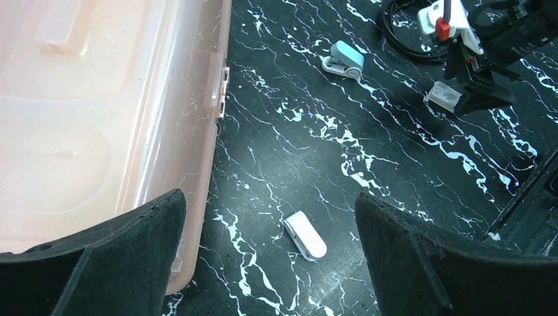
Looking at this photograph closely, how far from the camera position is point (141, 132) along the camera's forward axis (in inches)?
7.56

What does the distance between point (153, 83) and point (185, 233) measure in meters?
0.13

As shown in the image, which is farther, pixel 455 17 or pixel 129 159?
pixel 455 17

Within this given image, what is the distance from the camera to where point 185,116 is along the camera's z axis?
0.24 m

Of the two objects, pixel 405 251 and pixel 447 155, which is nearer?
pixel 405 251

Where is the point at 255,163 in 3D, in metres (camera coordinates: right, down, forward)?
(-0.026, 0.004, 0.414)

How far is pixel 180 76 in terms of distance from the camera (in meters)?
0.23

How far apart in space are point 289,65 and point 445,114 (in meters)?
0.27

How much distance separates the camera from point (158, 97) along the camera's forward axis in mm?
206

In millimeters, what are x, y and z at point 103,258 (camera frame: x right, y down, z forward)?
(-47, 27, 78)

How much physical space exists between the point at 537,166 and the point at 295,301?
0.45 metres

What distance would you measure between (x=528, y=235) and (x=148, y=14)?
0.56 meters

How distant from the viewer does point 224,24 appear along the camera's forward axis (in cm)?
34.3

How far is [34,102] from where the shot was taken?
19.3 cm

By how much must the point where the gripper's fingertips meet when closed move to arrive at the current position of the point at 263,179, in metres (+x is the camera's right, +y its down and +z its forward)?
(-0.012, 0.009, 0.258)

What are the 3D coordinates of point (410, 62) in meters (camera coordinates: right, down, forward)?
(0.242, -0.175, 0.501)

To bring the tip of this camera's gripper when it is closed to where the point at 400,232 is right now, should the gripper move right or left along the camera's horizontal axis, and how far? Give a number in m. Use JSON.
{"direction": "right", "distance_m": 0.045}

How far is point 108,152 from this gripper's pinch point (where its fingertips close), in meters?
0.11

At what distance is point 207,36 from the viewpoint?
0.954 ft

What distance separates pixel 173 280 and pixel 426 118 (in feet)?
1.44

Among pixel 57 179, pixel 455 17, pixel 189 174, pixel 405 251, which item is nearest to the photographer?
pixel 405 251

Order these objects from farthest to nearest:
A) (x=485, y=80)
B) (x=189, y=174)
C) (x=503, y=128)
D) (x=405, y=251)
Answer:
(x=503, y=128) > (x=485, y=80) > (x=189, y=174) > (x=405, y=251)

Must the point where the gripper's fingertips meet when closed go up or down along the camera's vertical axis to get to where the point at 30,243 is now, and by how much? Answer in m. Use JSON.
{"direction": "down", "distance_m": 0.031}

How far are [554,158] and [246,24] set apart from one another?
0.56 m

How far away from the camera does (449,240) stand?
0.270 feet

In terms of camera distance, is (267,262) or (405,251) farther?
(267,262)

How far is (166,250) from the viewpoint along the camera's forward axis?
12.2cm
